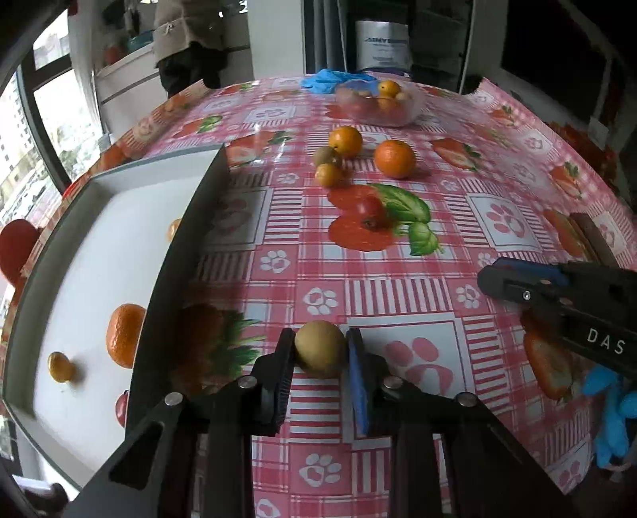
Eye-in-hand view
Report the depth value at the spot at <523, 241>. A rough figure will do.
17 cm
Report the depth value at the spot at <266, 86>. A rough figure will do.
44 cm
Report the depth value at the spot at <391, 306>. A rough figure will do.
14 cm
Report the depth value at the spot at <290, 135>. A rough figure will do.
26 cm
